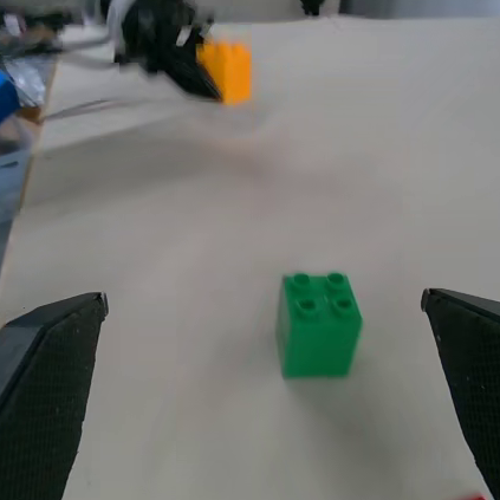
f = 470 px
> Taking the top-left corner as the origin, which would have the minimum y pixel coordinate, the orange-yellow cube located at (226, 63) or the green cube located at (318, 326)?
the orange-yellow cube
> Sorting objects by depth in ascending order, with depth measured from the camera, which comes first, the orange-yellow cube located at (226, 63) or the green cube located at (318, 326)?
the green cube
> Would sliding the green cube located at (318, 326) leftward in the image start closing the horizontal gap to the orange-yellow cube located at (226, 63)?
yes
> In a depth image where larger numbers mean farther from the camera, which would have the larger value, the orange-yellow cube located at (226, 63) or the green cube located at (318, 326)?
the orange-yellow cube
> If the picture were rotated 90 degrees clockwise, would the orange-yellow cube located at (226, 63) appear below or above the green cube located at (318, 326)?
above
